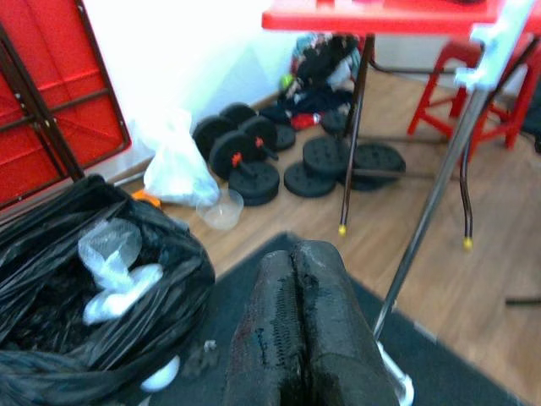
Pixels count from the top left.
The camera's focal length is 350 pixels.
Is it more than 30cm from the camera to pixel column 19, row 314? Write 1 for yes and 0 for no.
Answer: 1
